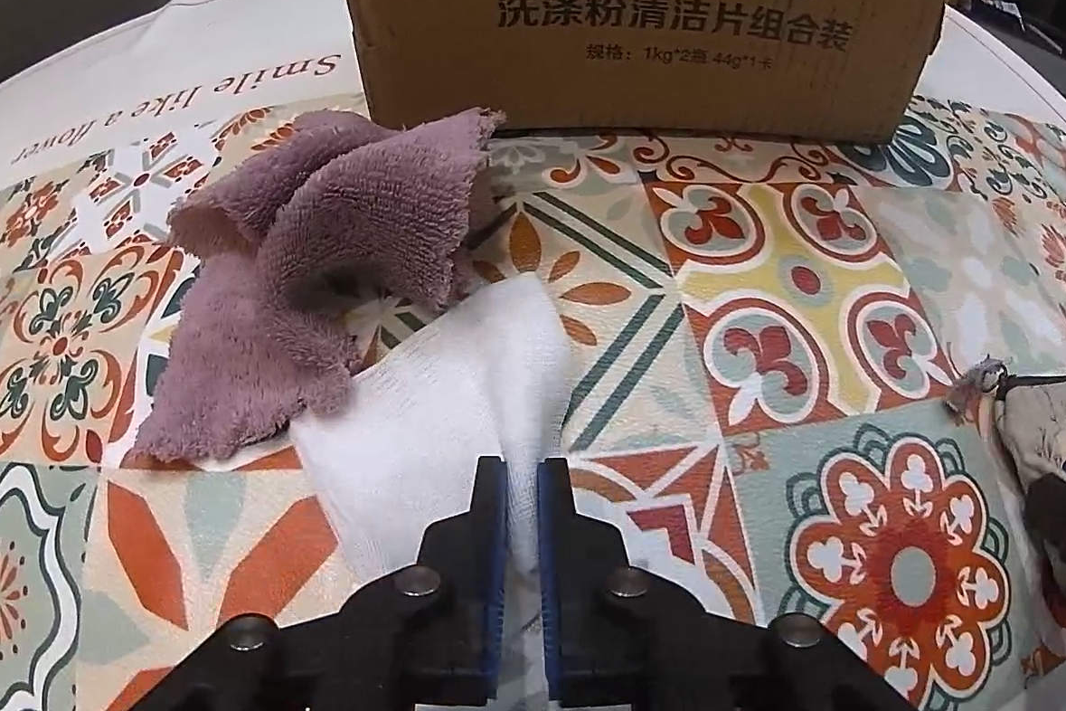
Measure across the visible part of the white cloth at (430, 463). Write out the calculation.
Physical size ≈ 6.6 cm
Edge pixels: (326, 510), (566, 403)
Size in pixels = √((566 − 326)² + (510 − 403)²) = 263 px
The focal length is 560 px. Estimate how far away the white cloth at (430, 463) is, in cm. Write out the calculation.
Distance = focal length × physical size / size in pixels = 560 × 6.6 / 263 = 14.1 cm
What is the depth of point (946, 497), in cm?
11.9
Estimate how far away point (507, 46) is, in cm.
17.6
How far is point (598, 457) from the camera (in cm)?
13.4
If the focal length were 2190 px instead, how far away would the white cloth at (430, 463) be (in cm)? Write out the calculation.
Distance = focal length × physical size / size in pixels = 2190 × 6.6 / 263 = 55.0 cm
